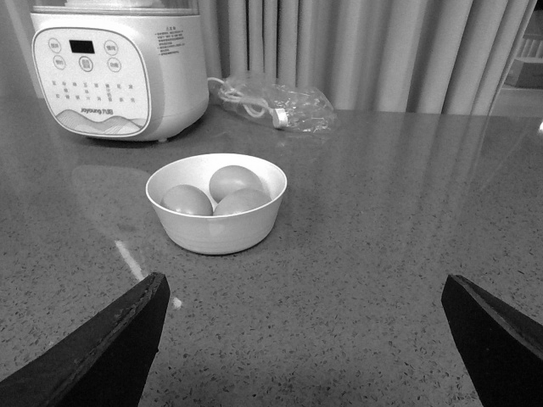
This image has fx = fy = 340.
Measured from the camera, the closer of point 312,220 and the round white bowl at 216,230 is the round white bowl at 216,230.
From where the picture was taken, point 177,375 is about 18.9 centimeters away.
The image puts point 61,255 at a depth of 27.6 centimeters.
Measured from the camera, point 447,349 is 20.5 centimeters away.
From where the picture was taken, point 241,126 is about 57.2 centimeters away.
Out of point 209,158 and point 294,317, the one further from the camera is point 209,158.
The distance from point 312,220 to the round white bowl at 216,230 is 11.1 centimeters.
